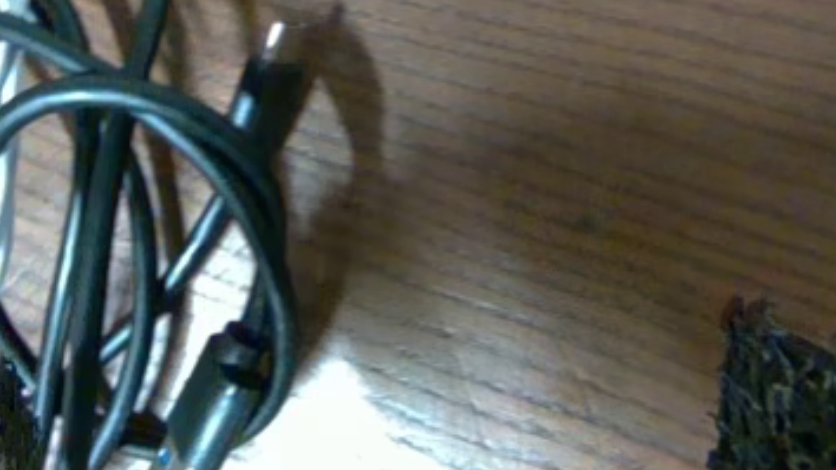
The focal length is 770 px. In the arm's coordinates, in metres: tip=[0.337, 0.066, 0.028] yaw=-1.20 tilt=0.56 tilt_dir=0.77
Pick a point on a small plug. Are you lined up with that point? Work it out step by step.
Small plug: pixel (223, 390)
Where the gripper would land: (403, 357)
Gap right in the image ≈ -0.026 m
Gap up in the image ≈ -0.003 m
Image right, in the arm's axes = (cos(yaw), sin(yaw)) = (cos(-1.20), sin(-1.20)) = (0.362, -0.932)
Image up, in the arm's axes = (-sin(yaw), cos(yaw)) = (0.932, 0.362)
Move = gap right × image right + gap up × image up = -0.026 × (0.362, -0.932) + (-0.003) × (0.932, 0.362) = (-0.012, 0.023) m
Goal = tip + move = (0.337, 0.066) + (-0.012, 0.023) = (0.325, 0.089) m
Length of the move = √((-0.012)² + 0.023²) = 0.026 m
Lined up (within 0.02 m)? 0.026 ≥ 0.02, so no
